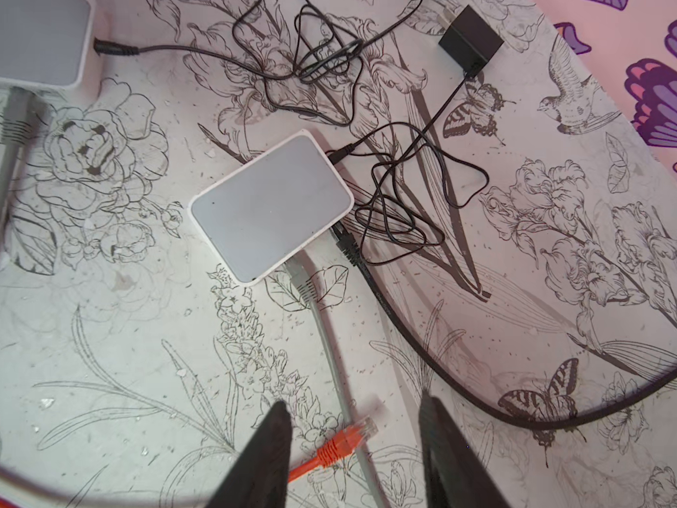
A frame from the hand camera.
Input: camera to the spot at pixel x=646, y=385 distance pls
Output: Roughly 313 mm.
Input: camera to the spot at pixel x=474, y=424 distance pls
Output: Roughly 272 mm.
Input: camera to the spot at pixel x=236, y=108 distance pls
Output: Roughly 263 mm.
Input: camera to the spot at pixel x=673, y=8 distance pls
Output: Roughly 281 mm.
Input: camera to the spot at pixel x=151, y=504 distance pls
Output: Roughly 222 mm.
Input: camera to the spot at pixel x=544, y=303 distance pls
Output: Roughly 300 mm.
